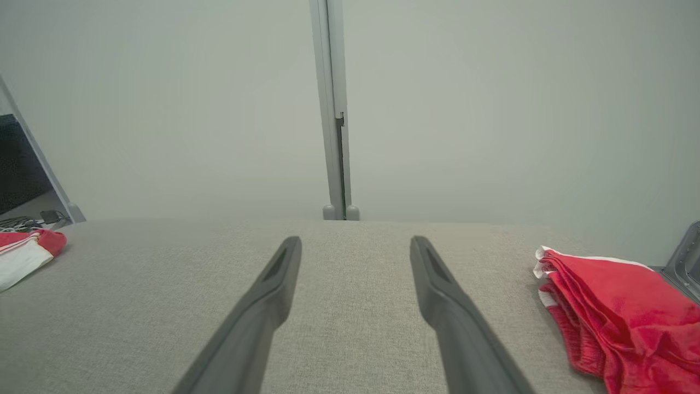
> Point to a grey post.
(328, 109)
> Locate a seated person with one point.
not found
> Point to the grey padded table.
(356, 339)
